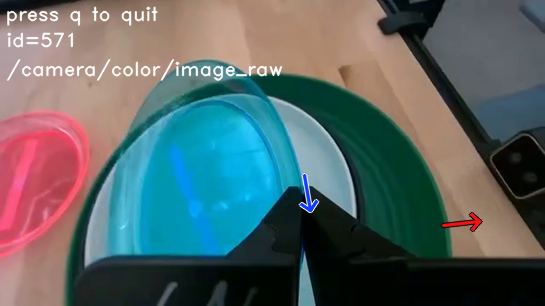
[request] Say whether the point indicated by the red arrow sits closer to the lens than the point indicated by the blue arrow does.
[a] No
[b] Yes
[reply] [a] No
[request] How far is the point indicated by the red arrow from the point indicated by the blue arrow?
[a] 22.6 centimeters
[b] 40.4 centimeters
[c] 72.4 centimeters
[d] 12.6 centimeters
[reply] [a] 22.6 centimeters
